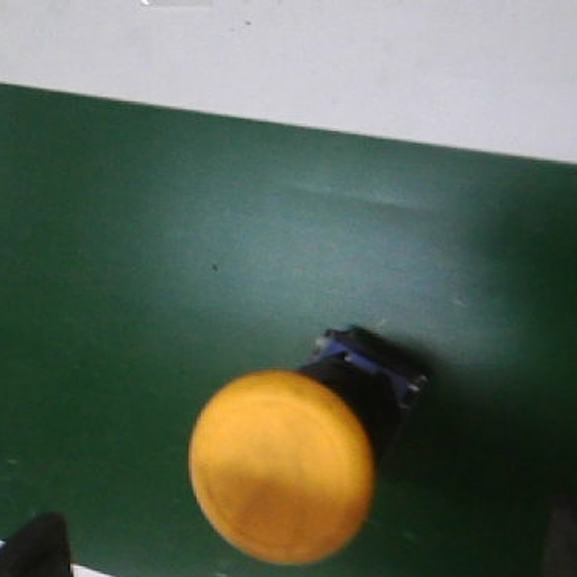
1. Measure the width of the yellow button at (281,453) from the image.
Looks like 3.7 cm.
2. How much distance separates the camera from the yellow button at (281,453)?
I'd estimate 14.4 cm.
